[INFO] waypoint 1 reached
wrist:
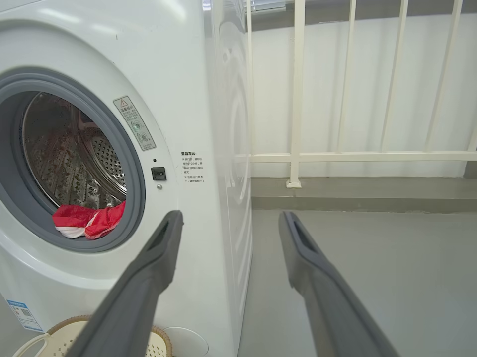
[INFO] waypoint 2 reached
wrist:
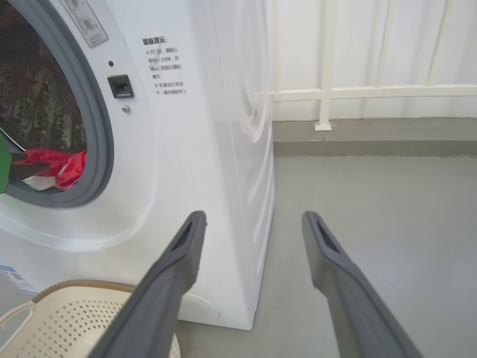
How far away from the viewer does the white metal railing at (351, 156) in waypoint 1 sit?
110.9 cm

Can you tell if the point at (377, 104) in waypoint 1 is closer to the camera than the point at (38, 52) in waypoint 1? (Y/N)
N

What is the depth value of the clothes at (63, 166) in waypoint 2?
41.3 cm

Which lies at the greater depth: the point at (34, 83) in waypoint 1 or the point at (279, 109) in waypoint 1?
The point at (279, 109) in waypoint 1

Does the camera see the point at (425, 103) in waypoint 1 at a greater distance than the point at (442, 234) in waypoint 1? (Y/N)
Y

